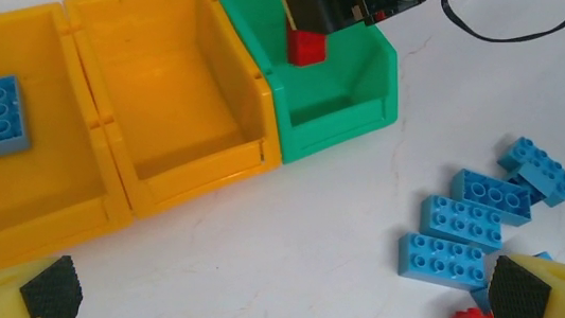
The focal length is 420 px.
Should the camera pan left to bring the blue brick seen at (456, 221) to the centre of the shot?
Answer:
No
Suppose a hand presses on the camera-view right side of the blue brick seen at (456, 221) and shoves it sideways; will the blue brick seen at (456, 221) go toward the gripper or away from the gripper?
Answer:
Toward the gripper
